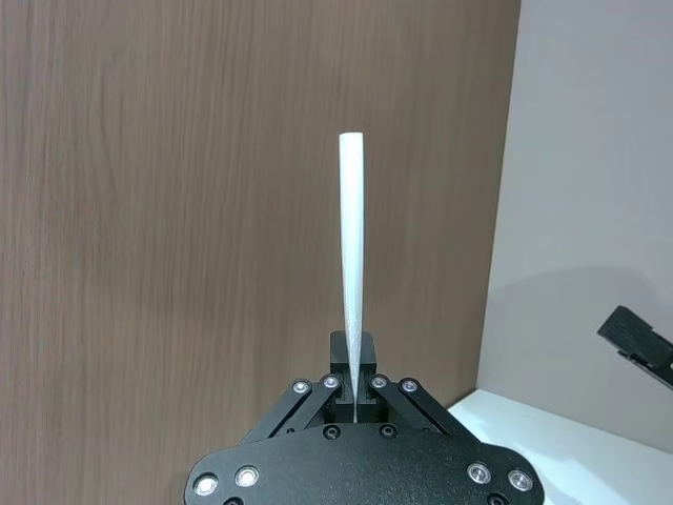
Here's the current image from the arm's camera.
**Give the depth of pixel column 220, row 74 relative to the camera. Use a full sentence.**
Relative to the camera, pixel column 220, row 74 sits at a depth of 11.7 inches.

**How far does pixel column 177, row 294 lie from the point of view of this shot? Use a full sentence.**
Pixel column 177, row 294 sits 11.6 inches from the camera.

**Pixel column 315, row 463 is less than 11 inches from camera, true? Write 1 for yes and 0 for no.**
1

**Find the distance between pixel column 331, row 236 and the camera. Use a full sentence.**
Pixel column 331, row 236 lies at roughly 16.3 inches from the camera.

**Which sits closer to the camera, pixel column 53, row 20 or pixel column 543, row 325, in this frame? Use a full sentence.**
Of pixel column 53, row 20 and pixel column 543, row 325, the shallower in depth is pixel column 53, row 20.

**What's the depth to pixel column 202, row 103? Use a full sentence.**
The z-distance from the camera to pixel column 202, row 103 is 11.4 inches.

